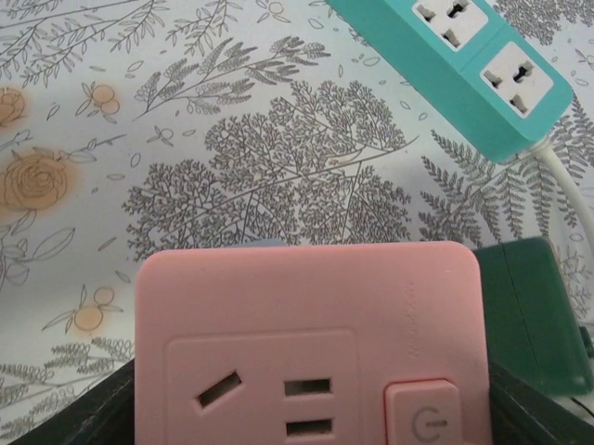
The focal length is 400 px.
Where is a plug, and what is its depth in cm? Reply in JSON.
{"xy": [335, 359], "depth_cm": 6.6}
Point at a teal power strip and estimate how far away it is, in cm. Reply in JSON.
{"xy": [447, 42], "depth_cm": 20.8}
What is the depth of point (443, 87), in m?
0.219
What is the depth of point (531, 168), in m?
0.239
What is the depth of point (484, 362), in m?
0.069
